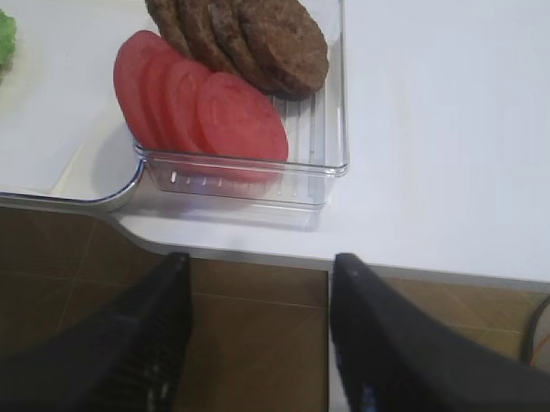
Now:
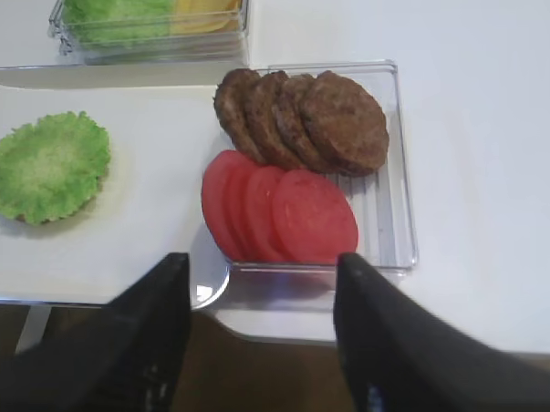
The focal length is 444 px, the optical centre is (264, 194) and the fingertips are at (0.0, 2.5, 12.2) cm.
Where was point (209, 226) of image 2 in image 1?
[121, 105]
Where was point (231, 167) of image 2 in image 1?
[154, 49]
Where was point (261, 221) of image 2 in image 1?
[183, 111]
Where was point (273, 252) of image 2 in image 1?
[193, 145]
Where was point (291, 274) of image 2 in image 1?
[213, 182]
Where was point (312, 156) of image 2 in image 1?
[247, 62]
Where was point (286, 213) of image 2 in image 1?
[213, 110]
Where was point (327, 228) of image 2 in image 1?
[257, 136]
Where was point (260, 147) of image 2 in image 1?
[190, 42]
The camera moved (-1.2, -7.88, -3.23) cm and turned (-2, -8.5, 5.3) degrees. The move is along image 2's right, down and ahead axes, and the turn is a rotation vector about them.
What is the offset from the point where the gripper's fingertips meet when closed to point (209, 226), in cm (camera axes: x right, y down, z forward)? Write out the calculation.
Match in image 1: (121, 105)
Lens distortion: small
Without the rotation = (121, 105) rotated by (2, 8.5, -5.3) degrees = (182, 103)
Shift in y = 103 - 226 = -123 px
Pixels from centre = 103 - 194 = -91 px
Depth = (focal length * move down - pixels from centre * move ahead) / shift = (444 * (-7.88) - (-91) * (-3.23)) / (-123) = (-3498.72 - 293.93) / (-123) = -3792.65 / (-123) = 30.8 cm
Right of the camera = (x - centre x) * depth / focal length = (209 - 264) * 30.8 / 444 = -3.8 cm
Down from the camera = (y - centre y) * depth / focal length = (226 - 194) * 30.8 / 444 = 2.2 cm
From the fingertips = (right, down, depth) - fingertips = (-3.8, 2.2, 30.8) - (0.0, 2.5, 12.2) = (-3.8, -0.3, 18.6) cm
Would closing now pinch that exact spot? no
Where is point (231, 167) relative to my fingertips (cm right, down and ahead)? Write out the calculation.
Match in image 1: (154, 49)
Lens distortion: small
Without the rotation = (154, 49) rotated by (2, 8.5, -5.3) degrees = (208, 44)
Shift in y = 44 - 167 = -123 px
Pixels from centre = 44 - 194 = -150 px
Depth = (focal length * move down - pixels from centre * move ahead) / shift = (444 * (-7.88) - (-150) * (-3.23)) / (-123) = (-3498.72 - 484.5) / (-123) = -3983.22 / (-123) = 32.4 cm
Right of the camera = (x - centre x) * depth / focal length = (231 - 264) * 32.4 / 444 = -2.4 cm
Down from the camera = (y - centre y) * depth / focal length = (167 - 194) * 32.4 / 444 = -2.0 cm
From the fingertips = (right, down, depth) - fingertips = (-2.4, -2.0, 32.4) - (0.0, 2.5, 12.2) = (-2.4, -4.5, 20.2) cm
Would closing now pinch that exact spot? no
